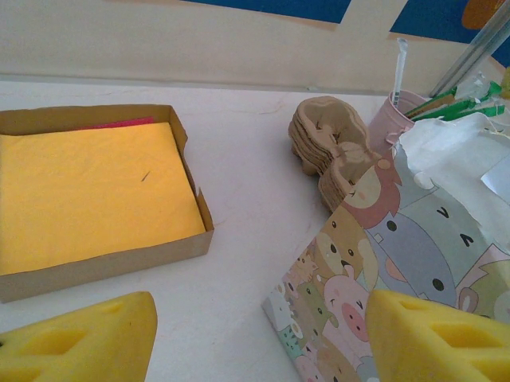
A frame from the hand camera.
[INFO] the cartoon-printed paper bag at (382, 263) separation from fingertips (cm): 11.5
